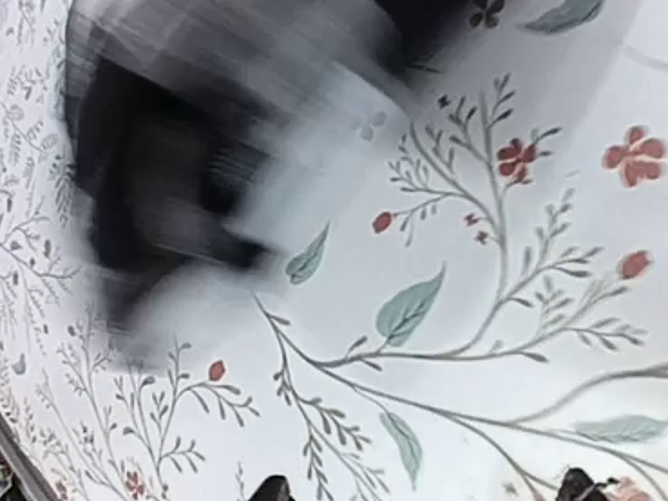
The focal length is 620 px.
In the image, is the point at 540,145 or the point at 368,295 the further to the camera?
the point at 368,295

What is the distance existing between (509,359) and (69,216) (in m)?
0.273

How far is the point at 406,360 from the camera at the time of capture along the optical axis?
194 mm

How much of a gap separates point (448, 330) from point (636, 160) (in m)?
0.075

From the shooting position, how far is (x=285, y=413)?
22.6cm

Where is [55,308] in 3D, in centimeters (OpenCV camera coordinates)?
(-16.9, 3.7, 34.9)

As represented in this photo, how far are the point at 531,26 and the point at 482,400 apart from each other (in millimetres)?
114

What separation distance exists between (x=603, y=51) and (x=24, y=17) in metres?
0.453

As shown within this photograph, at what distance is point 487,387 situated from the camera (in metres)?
0.175

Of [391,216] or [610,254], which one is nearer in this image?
[610,254]

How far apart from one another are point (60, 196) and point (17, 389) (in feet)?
0.471

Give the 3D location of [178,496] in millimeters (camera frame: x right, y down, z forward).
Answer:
(-74, 114, 266)

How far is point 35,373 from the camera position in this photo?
1.201 feet

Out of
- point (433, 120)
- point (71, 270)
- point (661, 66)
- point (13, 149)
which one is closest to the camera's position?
point (661, 66)

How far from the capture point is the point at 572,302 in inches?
6.32

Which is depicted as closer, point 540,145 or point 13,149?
point 540,145

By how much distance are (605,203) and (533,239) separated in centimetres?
2.3

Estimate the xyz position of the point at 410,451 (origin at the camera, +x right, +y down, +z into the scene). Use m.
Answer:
(0.023, 0.065, 0.191)

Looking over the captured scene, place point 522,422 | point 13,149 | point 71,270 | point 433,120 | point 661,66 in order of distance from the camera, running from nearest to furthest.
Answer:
1. point 661,66
2. point 522,422
3. point 433,120
4. point 71,270
5. point 13,149

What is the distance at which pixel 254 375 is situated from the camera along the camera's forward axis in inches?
9.33

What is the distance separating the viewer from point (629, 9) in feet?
0.497

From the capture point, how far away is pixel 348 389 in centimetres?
20.7

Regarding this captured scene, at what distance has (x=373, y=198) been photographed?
0.205 m
